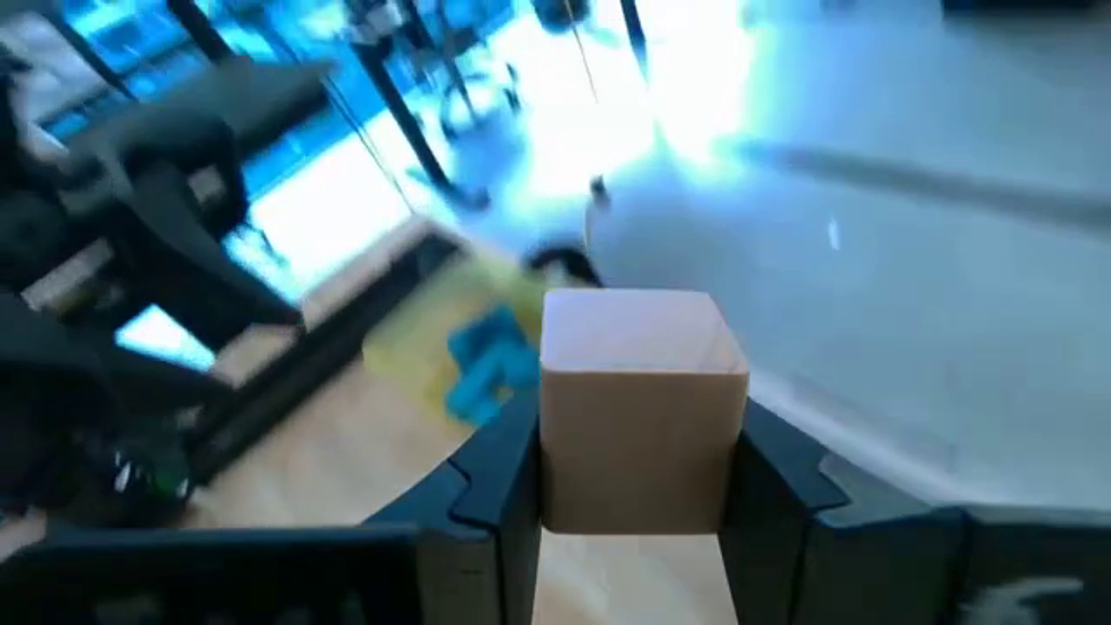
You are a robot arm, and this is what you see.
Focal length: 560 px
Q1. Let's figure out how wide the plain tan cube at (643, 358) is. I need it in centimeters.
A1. ~2.9 centimeters

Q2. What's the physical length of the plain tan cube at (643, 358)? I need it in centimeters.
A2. ~4.2 centimeters

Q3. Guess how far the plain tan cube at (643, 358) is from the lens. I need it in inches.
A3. ~3.2 inches

